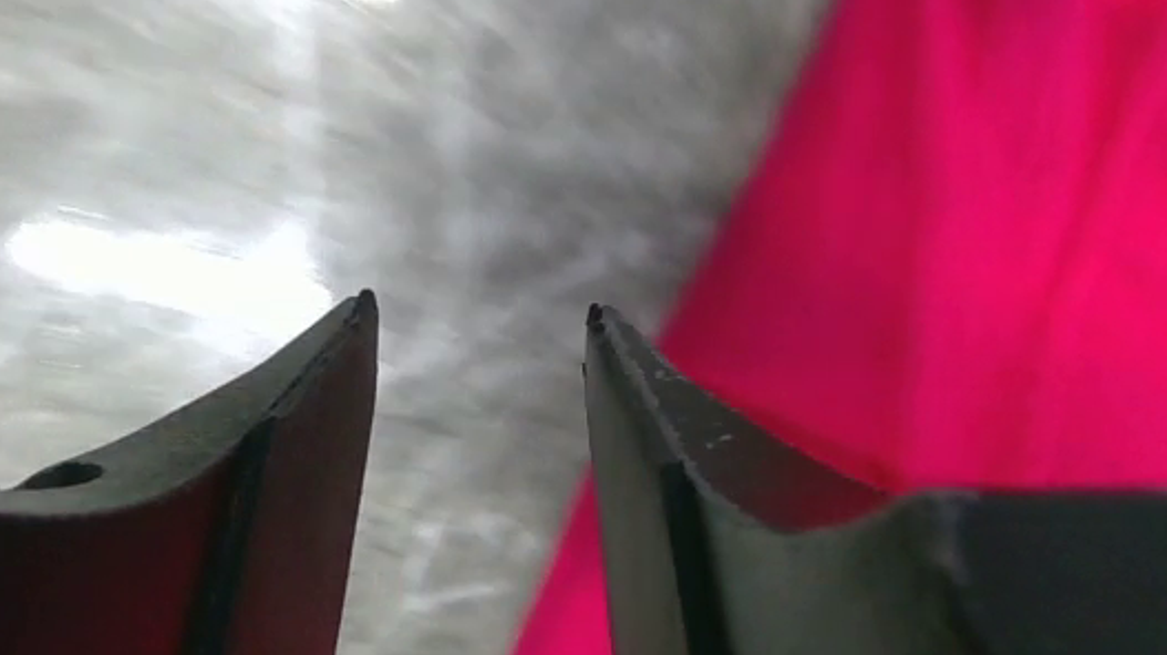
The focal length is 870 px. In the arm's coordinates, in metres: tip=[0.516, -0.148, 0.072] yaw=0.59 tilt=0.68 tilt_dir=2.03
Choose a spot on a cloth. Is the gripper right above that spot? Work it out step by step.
Cloth: at (957, 284)
Where the gripper would land: (467, 247)
Offset right in the image ≈ 0.116 m
Offset up in the image ≈ -0.008 m
Image right, in the arm's axes = (cos(yaw), sin(yaw)) = (cos(0.59), sin(0.59)) = (0.831, 0.556)
Image up, in the arm's axes = (-sin(yaw), cos(yaw)) = (-0.556, 0.831)
Move = offset right × image right + offset up × image up = 0.116 × (0.831, 0.556) + (-0.008) × (-0.556, 0.831) = (0.101, 0.058) m
New position = tip + move = (0.516, -0.148) + (0.101, 0.058) = (0.617, -0.090) m
Distance to move = √(0.101² + 0.058²) = 0.116 m
Lined up (within 0.02 m)? 0.116 ≥ 0.02, so no
